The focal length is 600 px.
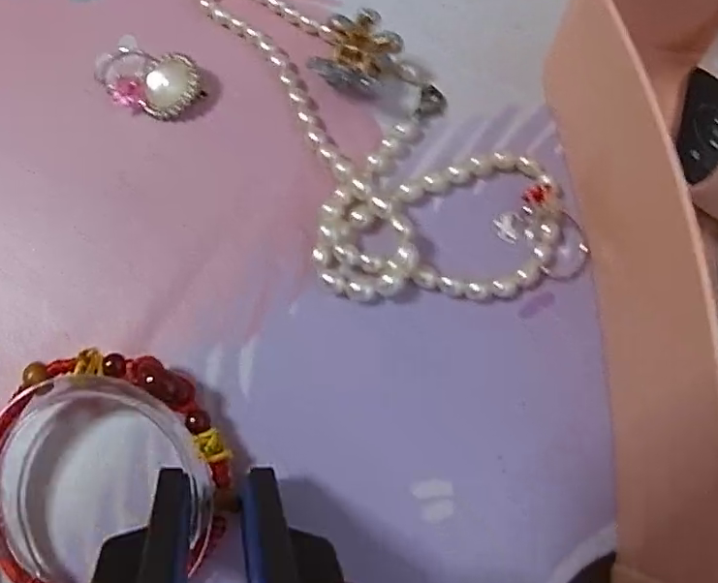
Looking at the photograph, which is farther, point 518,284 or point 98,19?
point 98,19

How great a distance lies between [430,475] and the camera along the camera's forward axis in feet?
0.425

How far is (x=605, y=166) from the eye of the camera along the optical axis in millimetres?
127

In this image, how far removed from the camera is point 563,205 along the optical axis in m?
0.145

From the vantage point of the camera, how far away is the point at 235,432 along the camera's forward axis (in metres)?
0.130

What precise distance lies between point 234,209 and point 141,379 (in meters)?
0.048

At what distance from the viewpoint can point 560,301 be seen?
14.0 cm

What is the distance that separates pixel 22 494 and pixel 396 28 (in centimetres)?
16.2

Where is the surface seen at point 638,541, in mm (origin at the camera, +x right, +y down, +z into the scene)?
(66, 53, 115)

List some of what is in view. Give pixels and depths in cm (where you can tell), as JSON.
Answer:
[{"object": "pearl necklace", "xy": [367, 207]}, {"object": "pearl brooch", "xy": [164, 86], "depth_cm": 14.7}, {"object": "pink box", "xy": [629, 246], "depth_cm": 12.1}, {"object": "red beaded cord bracelet", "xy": [154, 377]}]

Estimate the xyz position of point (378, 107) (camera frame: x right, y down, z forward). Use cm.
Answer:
(0.7, -4.8, 15.2)

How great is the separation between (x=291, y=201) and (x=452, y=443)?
6.9 cm

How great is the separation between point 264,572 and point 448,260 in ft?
0.275

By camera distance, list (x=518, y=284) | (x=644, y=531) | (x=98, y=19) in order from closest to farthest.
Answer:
(x=644, y=531), (x=518, y=284), (x=98, y=19)

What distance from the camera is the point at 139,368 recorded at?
0.410 feet

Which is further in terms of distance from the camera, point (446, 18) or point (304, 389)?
point (446, 18)

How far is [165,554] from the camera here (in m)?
0.085

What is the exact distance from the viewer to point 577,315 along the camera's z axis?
0.140 m
